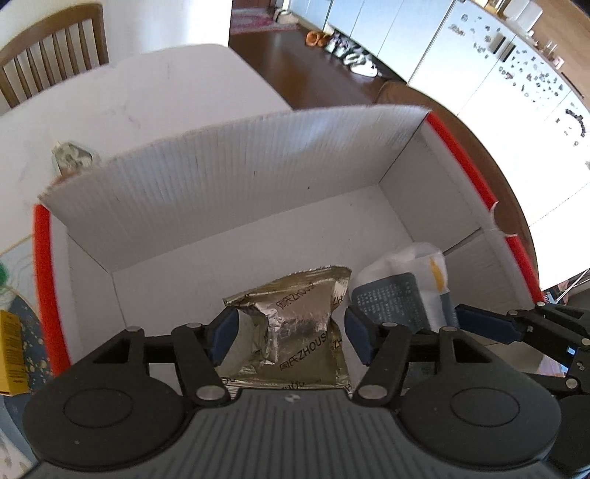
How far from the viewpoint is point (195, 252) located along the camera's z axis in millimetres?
215

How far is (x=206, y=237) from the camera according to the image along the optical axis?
22.1 centimetres

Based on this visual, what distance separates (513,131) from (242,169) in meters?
1.647

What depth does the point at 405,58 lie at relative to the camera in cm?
143.7

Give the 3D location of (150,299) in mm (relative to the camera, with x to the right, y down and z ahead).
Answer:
(-110, 42, 191)

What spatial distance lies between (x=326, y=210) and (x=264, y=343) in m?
0.141

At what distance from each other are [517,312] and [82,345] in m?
0.247

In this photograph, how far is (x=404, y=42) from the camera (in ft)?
4.485

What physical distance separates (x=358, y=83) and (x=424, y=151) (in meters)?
1.926

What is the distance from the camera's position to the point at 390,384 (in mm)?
62

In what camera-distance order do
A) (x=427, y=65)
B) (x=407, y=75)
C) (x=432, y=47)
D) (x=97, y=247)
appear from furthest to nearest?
1. (x=407, y=75)
2. (x=427, y=65)
3. (x=432, y=47)
4. (x=97, y=247)

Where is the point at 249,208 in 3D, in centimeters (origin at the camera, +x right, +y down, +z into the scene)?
(-3.5, -2.9, 21.7)

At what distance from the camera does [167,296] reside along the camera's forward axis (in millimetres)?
196

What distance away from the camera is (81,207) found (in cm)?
12.1

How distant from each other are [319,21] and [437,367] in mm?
2730

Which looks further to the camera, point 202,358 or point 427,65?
point 427,65

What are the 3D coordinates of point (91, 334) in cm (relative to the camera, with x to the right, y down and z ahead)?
(-10.6, 4.7, 11.2)

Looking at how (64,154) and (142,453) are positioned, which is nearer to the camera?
(142,453)

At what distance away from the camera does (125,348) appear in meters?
0.080

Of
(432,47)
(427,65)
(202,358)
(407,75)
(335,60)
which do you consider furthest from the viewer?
(335,60)

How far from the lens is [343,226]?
9.96 inches

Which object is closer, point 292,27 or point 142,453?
point 142,453

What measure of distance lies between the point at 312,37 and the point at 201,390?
2568mm
